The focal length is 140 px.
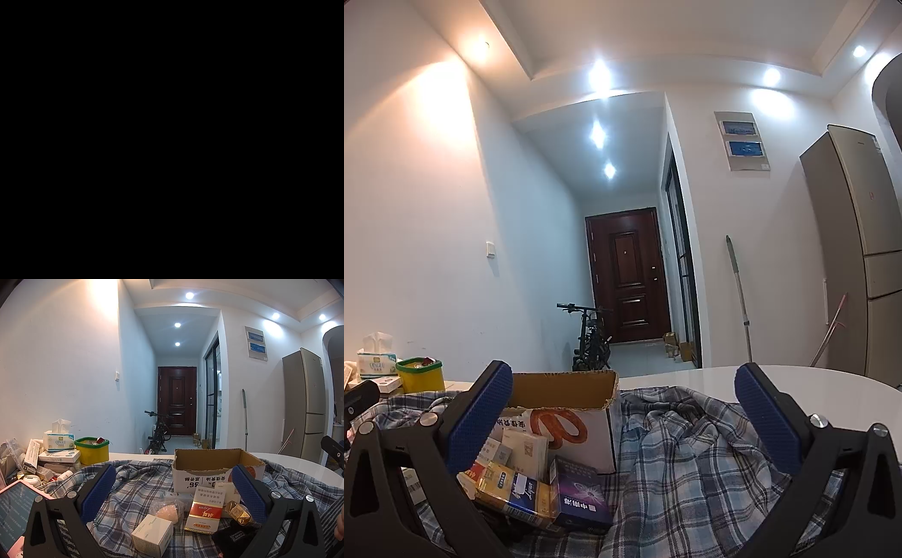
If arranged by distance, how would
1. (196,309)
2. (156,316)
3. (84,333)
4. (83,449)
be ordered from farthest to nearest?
(156,316) → (196,309) → (84,333) → (83,449)

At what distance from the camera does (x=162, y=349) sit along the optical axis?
3.39 meters

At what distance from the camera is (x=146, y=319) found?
1931 mm

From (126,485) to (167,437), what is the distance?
3713 mm

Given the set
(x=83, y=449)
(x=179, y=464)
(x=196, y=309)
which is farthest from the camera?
(x=196, y=309)

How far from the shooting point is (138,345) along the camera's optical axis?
2.00 metres

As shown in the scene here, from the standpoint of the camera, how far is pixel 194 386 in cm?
418.7

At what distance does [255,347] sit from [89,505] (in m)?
2.12

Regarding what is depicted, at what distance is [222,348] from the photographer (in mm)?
1684

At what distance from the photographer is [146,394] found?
2.80 meters

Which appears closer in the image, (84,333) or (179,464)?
(179,464)

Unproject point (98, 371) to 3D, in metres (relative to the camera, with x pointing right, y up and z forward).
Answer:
(-0.603, 0.388, 0.984)

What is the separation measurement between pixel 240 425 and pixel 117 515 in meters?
1.67

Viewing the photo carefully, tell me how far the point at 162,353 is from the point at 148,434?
7.661ft

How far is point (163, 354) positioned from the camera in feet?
12.33

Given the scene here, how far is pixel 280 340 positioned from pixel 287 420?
1257 millimetres

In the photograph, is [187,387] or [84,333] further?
[187,387]

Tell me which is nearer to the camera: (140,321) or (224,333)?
(224,333)

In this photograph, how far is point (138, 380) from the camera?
7.217 feet

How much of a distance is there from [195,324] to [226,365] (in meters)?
1.14

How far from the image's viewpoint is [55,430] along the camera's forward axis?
1.264 feet

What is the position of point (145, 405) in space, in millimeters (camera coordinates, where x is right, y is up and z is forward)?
(-524, 257, 2698)

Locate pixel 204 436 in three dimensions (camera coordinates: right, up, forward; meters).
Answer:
(0.797, -0.435, 3.350)
